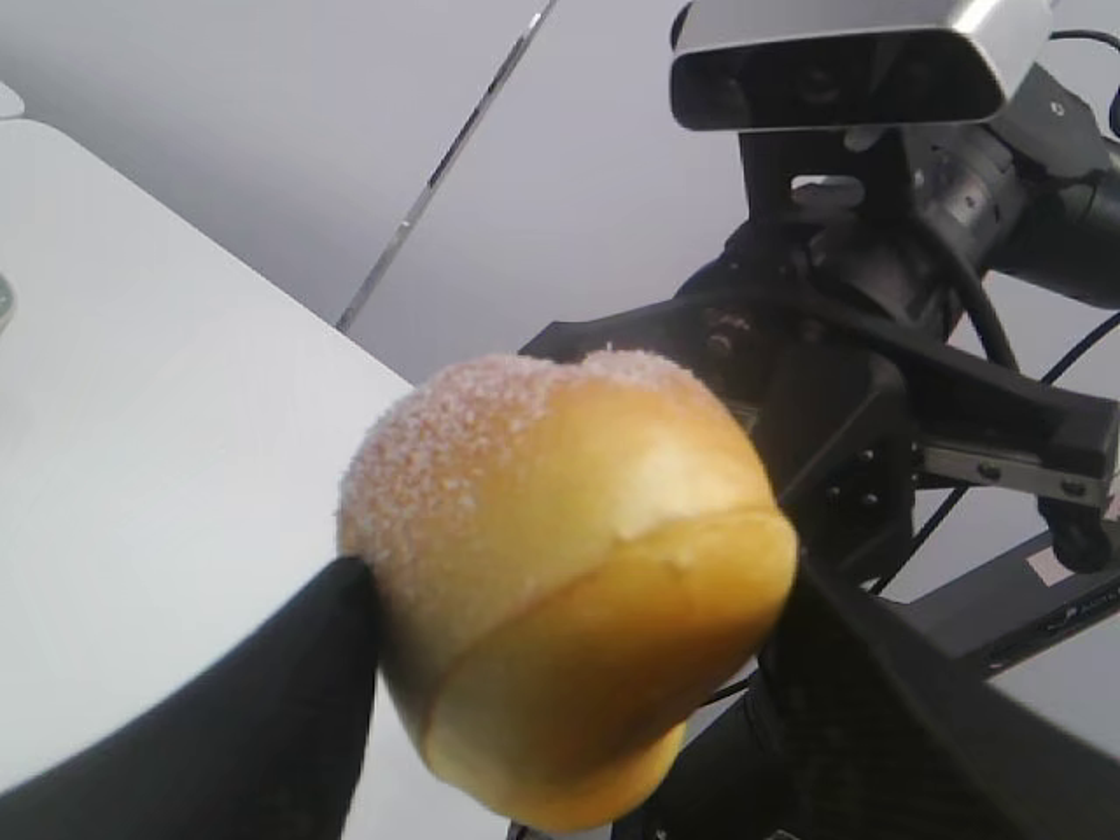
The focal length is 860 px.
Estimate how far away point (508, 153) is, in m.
0.84
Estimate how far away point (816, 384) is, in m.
0.17
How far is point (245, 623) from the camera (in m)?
0.47
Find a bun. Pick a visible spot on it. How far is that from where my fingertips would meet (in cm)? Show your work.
Where the fingertips would meet: pixel (577, 617), depth ≈ 12.0 cm
Bun: pixel (560, 560), depth ≈ 8.9 cm
Forward = object depth − fingertip depth = 8.9 − 12.0 = -3.1 cm
Right of the fingertips ≈ -0.2 cm
Down from the fingertips ≈ -1.4 cm
Distance = √(forward² + right² + down²) = √((-3.1)² + (-0.2)² + (-1.4)²) = 3.4 cm
